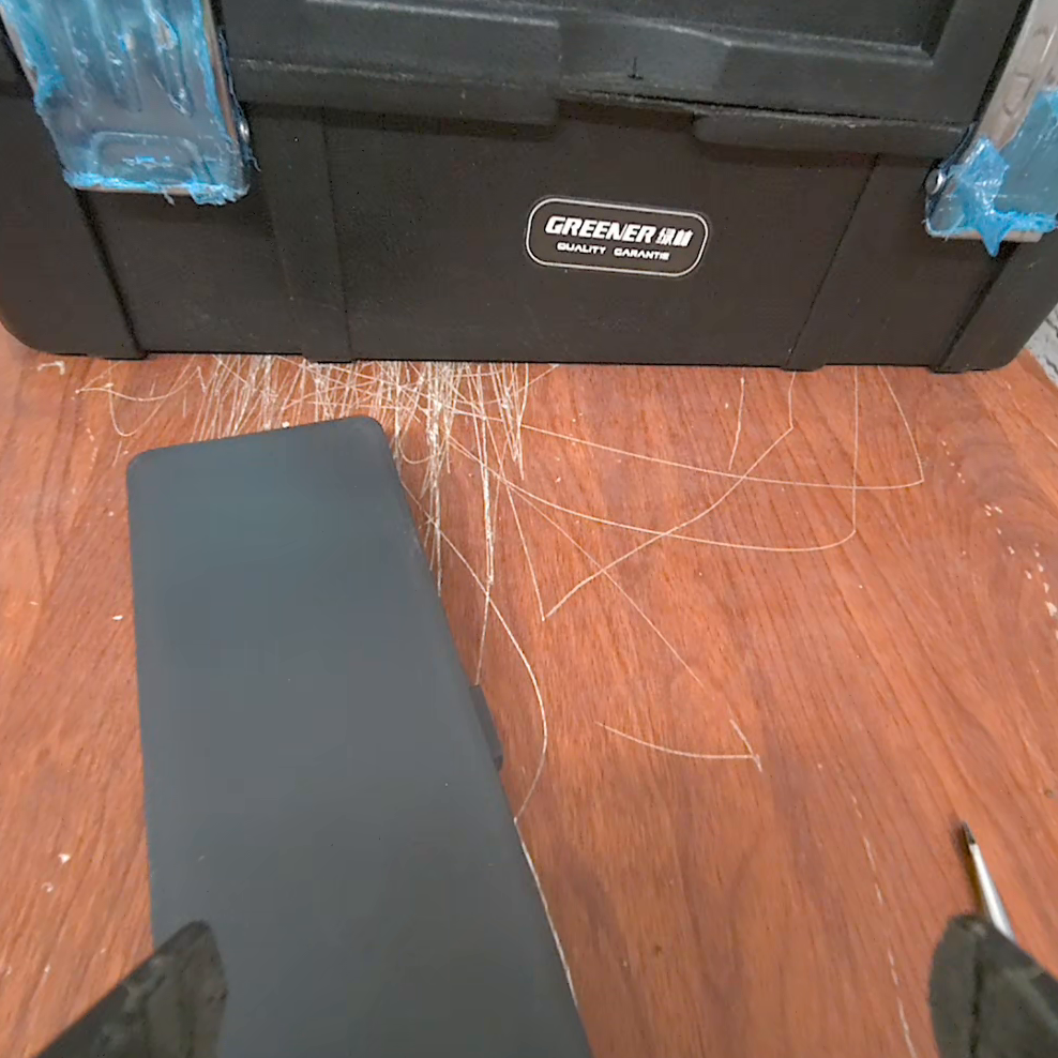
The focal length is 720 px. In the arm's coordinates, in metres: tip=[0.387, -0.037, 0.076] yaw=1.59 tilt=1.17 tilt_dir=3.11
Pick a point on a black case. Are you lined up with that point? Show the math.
Black case: pixel (739, 74)
Going straight down, the gripper lands at: (561, 1012)
Error right in the picture ≈ 0.033 m
Error up in the picture ≈ 0.191 m
Picture right, in the arm's axes = (cos(yaw), sin(yaw)) = (cos(1.59), sin(1.59)) = (-0.019, 1.000)
Picture up, in the arm's axes = (-sin(yaw), cos(yaw)) = (-1.000, -0.019)
Move = error right × picture right + error up × picture up = 0.033 × (-0.019, 1.000) + 0.191 × (-1.000, -0.019) = (-0.192, 0.029) m
Goal = tip + move = (0.387, -0.037) + (-0.192, 0.029) = (0.195, -0.008) m
Distance to move = √((-0.192)² + 0.029²) = 0.194 m
Lined up (within 0.02 m)? 0.194 ≥ 0.02, so no
